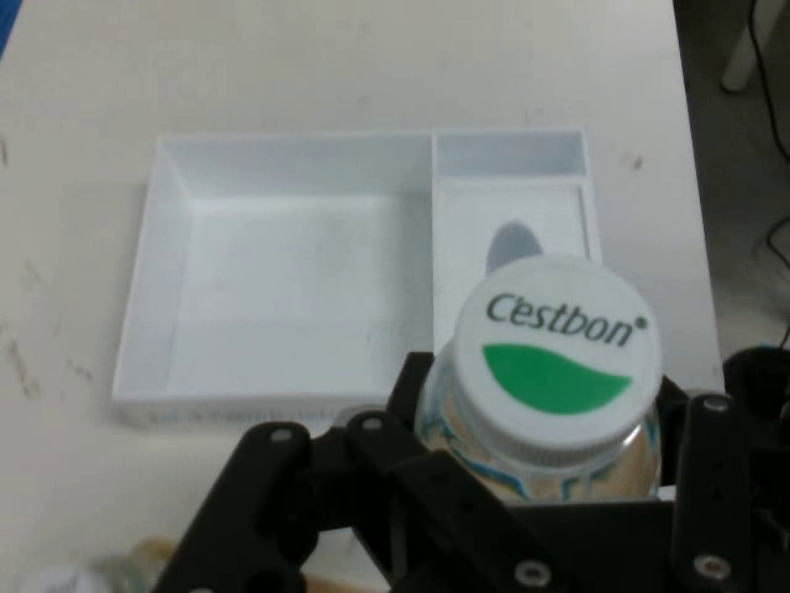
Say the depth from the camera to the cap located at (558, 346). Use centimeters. about 13.9 cm
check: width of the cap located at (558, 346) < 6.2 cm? yes
